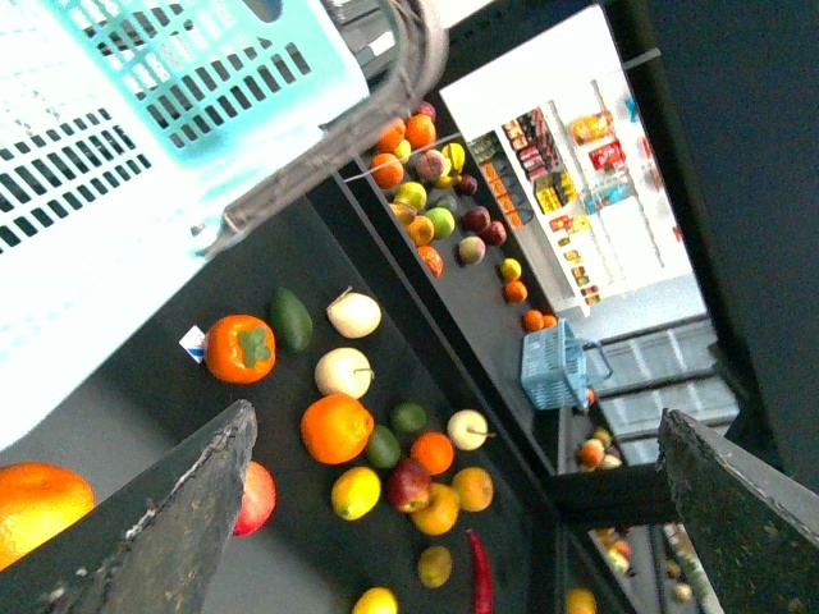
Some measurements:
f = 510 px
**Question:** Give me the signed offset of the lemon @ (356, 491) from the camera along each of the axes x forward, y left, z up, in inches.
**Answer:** [27.9, 2.9, -9.8]

